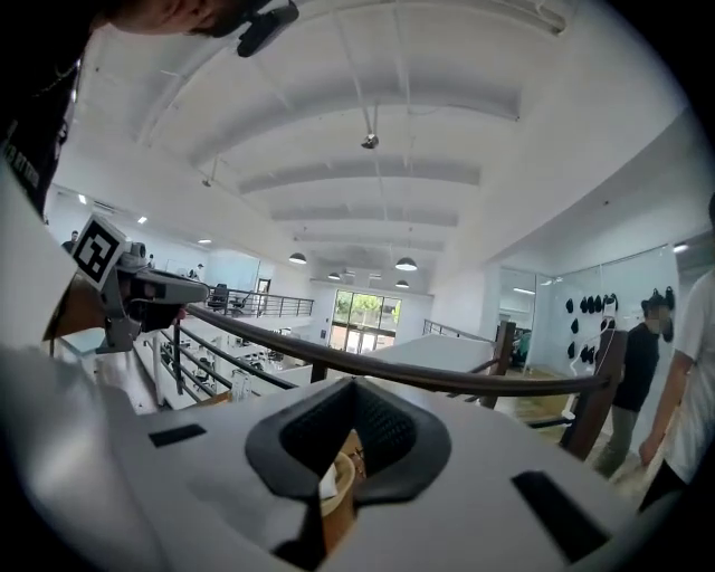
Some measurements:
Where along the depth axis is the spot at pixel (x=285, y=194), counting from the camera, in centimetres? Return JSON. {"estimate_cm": 378.1}
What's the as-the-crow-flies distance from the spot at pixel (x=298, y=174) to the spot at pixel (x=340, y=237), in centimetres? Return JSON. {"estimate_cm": 264.2}
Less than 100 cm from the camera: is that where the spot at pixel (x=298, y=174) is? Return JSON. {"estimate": false}
